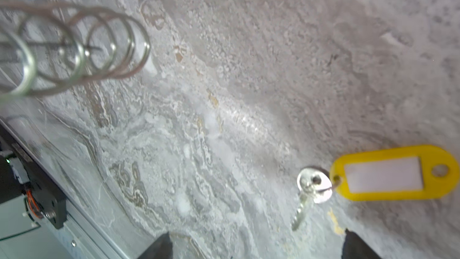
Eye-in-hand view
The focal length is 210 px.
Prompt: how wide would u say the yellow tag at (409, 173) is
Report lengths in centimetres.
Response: ~2.3 centimetres.

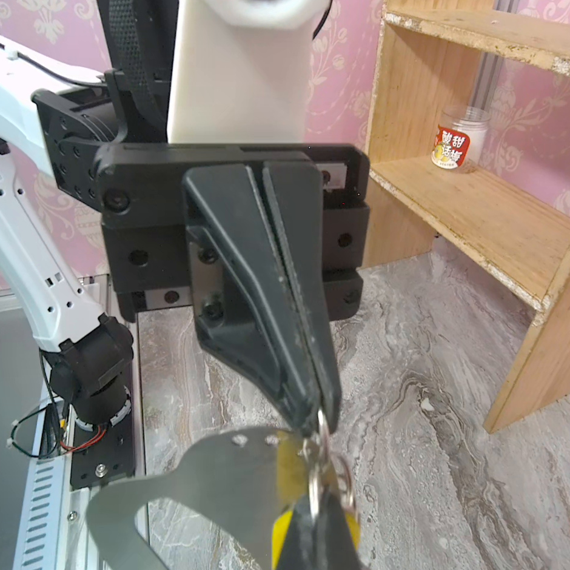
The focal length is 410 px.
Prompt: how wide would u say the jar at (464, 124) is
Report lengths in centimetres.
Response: ~7.7 centimetres.

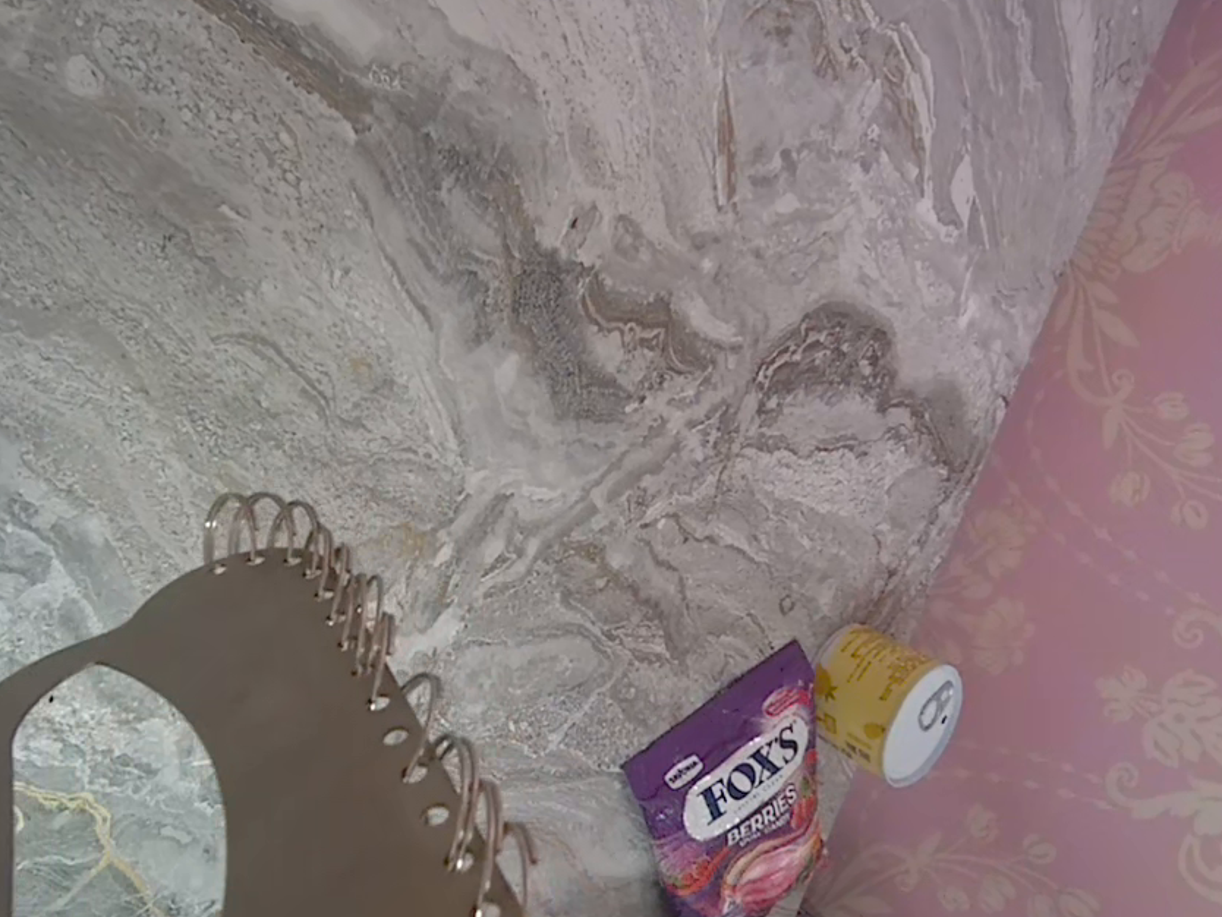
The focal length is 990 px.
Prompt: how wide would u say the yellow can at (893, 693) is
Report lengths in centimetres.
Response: ~8.9 centimetres.

